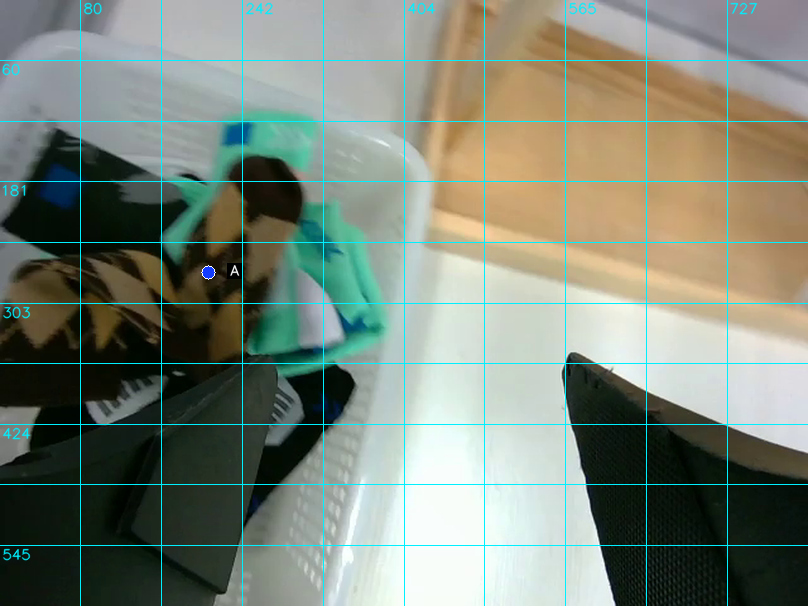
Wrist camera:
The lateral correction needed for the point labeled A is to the left.
